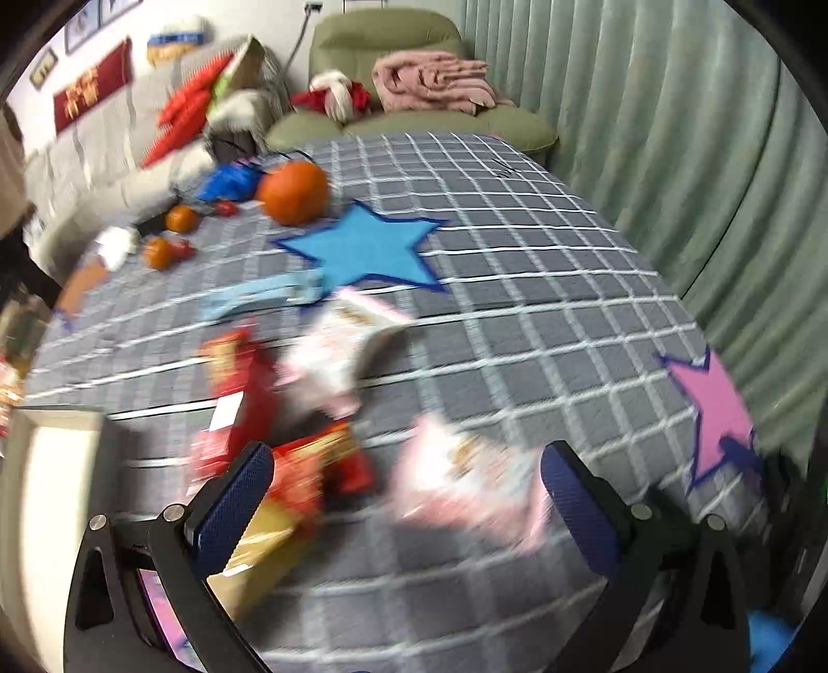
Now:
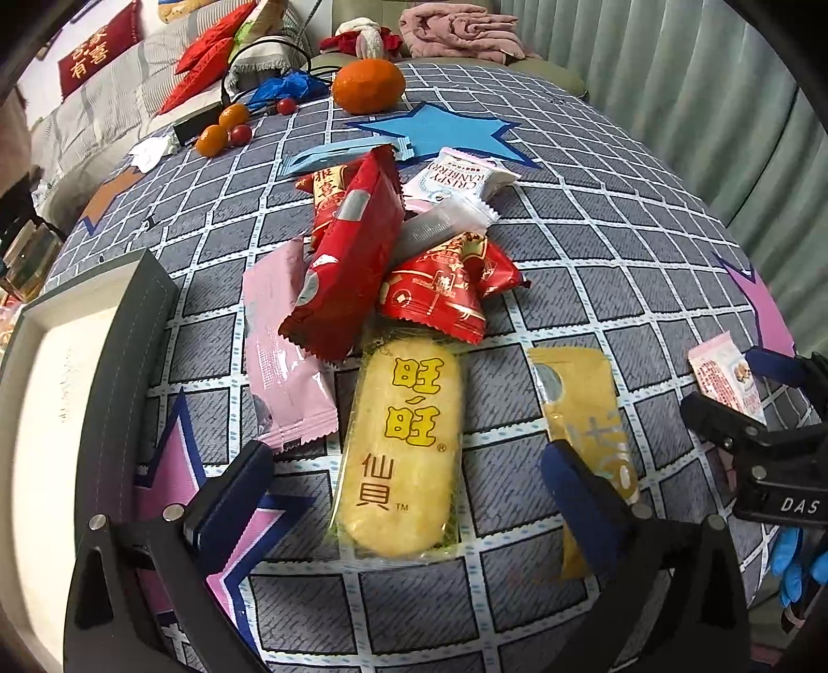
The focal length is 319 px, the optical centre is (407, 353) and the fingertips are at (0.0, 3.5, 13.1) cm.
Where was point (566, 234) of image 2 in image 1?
[450, 387]
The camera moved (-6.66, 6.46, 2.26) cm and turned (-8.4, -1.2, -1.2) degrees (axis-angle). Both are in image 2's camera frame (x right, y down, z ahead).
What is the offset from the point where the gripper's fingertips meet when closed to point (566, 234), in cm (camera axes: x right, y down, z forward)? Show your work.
In image 1: (450, 387)
Lens distortion: too large to triangulate
Depth by eye: about 16.5 cm
Right of the camera: about 9.6 cm
Down from the camera: about -7.2 cm
From the fingertips = (right, down, depth) - fingertips = (9.6, -7.2, 16.5) - (0.0, 3.5, 13.1) = (9.6, -10.7, 3.4) cm
Is that point where the fingertips would close? no
